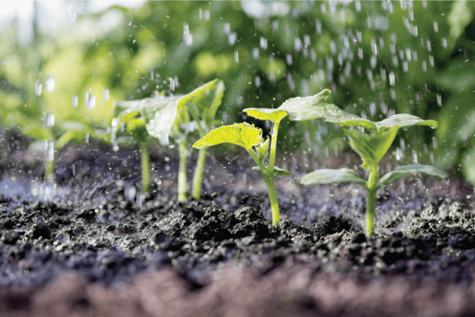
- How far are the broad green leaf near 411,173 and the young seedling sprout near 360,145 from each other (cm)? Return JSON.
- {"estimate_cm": 3.4}
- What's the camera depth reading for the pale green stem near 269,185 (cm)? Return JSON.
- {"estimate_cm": 34.2}
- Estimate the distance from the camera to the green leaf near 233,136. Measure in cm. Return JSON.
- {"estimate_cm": 32.2}
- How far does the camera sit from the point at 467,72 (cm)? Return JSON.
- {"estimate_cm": 49.7}
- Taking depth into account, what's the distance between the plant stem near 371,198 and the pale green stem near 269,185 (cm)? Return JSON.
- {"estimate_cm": 7.1}
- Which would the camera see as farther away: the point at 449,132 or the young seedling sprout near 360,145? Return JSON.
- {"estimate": "point at 449,132"}
